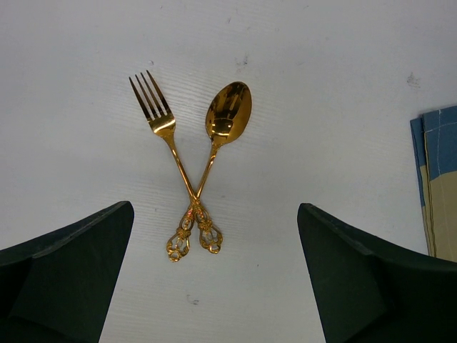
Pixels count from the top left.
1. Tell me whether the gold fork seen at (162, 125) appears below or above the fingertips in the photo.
Above.
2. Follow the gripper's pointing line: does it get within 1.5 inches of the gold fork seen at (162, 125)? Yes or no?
No
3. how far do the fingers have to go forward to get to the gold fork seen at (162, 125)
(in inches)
Approx. 5.5 inches.
